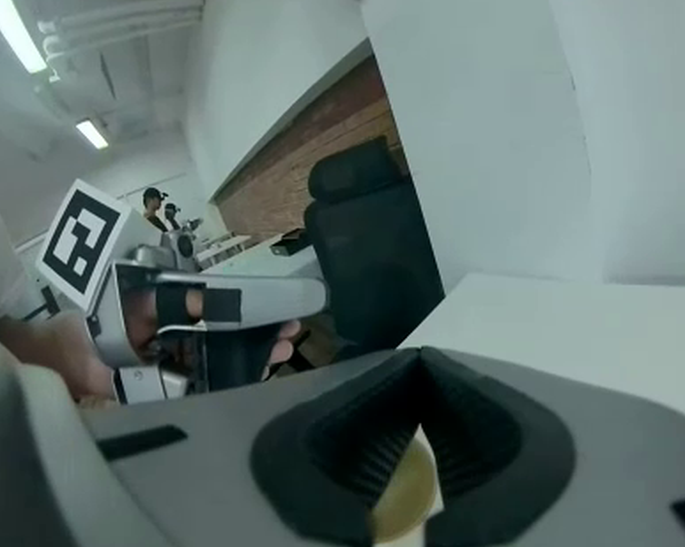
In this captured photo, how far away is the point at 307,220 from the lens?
1.032 meters

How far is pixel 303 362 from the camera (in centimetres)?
95.0

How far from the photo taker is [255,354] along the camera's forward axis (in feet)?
0.663

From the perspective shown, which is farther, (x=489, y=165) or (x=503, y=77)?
(x=489, y=165)

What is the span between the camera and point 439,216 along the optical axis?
0.602 metres

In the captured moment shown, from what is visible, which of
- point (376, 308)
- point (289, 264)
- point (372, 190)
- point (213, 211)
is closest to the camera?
point (372, 190)

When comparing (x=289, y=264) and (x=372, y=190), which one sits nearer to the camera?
(x=372, y=190)

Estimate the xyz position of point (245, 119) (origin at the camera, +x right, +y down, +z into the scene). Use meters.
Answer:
(-0.661, -0.927, 1.538)

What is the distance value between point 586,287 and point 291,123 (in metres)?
1.473

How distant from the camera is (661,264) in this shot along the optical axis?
13.05 inches

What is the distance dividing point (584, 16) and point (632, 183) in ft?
1.206

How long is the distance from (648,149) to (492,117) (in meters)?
0.342

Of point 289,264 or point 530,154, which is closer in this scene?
point 530,154

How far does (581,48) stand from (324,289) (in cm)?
63.9

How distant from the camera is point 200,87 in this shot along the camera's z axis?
7.247 ft

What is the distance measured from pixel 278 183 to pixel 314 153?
2.105ft

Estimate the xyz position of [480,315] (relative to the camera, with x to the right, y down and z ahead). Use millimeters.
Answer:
(246, 86, 450)

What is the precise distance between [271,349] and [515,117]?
0.478m

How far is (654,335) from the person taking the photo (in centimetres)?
21.5

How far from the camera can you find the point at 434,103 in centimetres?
45.2

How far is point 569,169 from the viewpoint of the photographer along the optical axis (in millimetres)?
304

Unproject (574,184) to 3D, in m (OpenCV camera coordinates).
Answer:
(0.370, -0.132, 0.309)

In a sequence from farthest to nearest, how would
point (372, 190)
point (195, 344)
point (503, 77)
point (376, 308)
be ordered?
point (376, 308)
point (372, 190)
point (503, 77)
point (195, 344)
